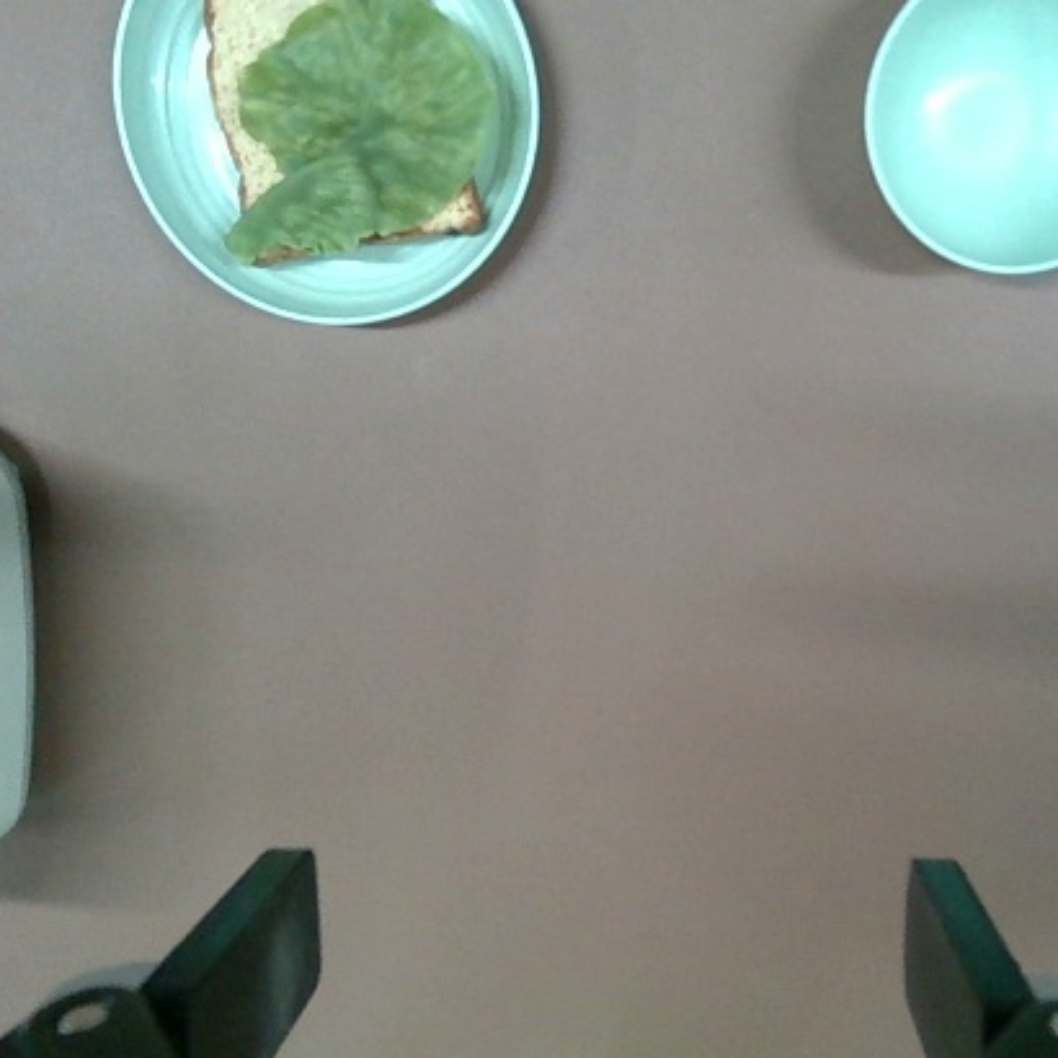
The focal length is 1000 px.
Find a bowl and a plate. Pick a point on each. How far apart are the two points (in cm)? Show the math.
Bowl: pixel (1025, 78), depth ≈ 46.5 cm
Plate: pixel (171, 138), depth ≈ 48.0 cm
Offset across the image ≈ 40.8 cm
Depth offset = 48.0 - 46.5 = 1.5 cm
Distance = √(offset across the image² + depth offset²) = √(40.8² + 1.5²) = 40.8 cm
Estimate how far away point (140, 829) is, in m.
0.585
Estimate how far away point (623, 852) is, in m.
0.580
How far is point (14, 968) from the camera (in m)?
0.612
